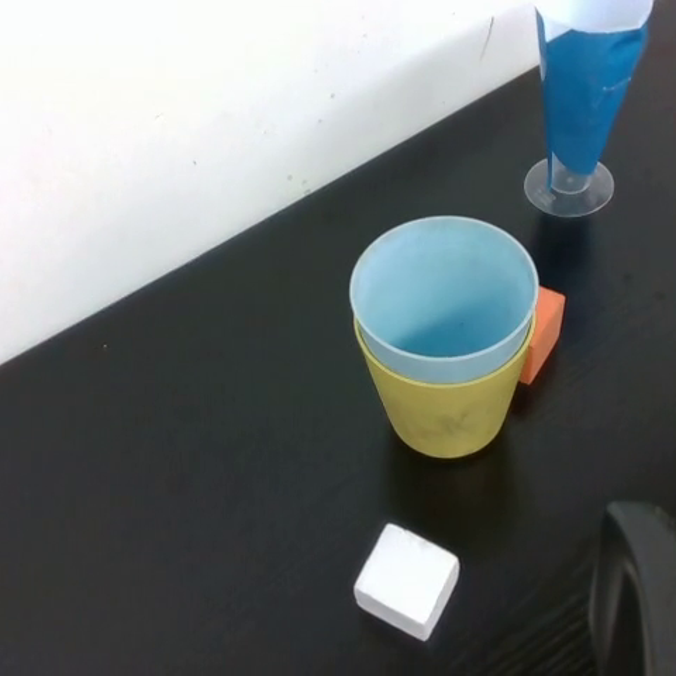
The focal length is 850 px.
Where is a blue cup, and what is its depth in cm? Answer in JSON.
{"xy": [445, 285], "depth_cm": 39.0}
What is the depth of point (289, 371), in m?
0.488
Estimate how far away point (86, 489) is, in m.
0.457
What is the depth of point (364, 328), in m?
0.343
